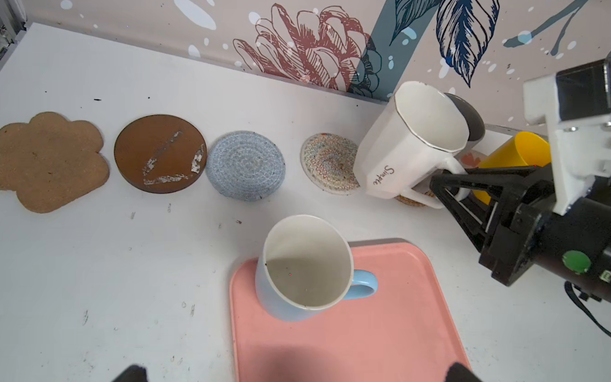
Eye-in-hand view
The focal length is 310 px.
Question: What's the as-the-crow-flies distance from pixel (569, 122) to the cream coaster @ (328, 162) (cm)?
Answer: 28.8 cm or so.

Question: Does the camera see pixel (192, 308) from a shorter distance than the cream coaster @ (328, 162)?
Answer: Yes

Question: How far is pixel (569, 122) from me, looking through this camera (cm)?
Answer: I'd estimate 21.1 cm.

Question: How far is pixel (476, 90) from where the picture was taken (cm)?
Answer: Estimated at 61.6 cm.

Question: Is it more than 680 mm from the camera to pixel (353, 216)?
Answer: No

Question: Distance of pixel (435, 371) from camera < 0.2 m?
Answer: No

